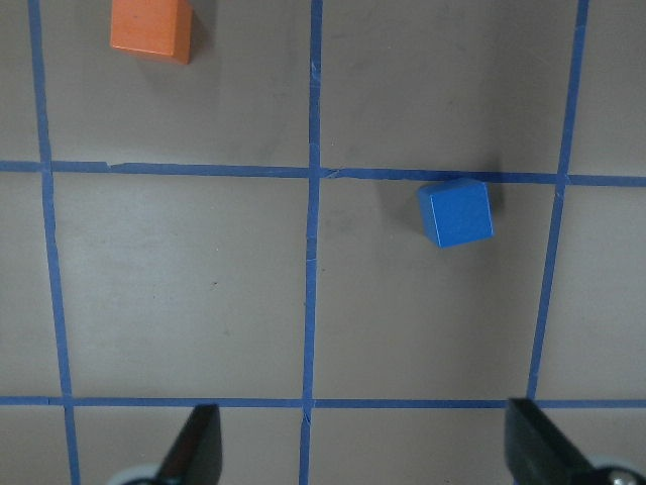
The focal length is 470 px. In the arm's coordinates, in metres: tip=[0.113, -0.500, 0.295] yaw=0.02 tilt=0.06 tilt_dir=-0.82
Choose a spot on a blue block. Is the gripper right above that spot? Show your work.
Blue block: pixel (456, 212)
Spot straight below the gripper: (326, 255)
Error right in the image ≈ 0.109 m
Error up in the image ≈ 0.044 m
Image right, in the arm's axes = (cos(yaw), sin(yaw)) = (cos(0.02), sin(0.02)) = (1.000, 0.020)
Image up, in the arm's axes = (-sin(yaw), cos(yaw)) = (-0.020, 1.000)
Move = error right · image right + error up · image up = 0.109 · (1.000, 0.020) + 0.044 · (-0.020, 1.000) = (0.108, 0.046) m
New position = tip + move = (0.113, -0.500) + (0.108, 0.046) = (0.221, -0.454) m
Length of the move = √(0.108² + 0.046²) = 0.117 m
Lined up (within 0.02 m)? 0.117 ≥ 0.02, so no
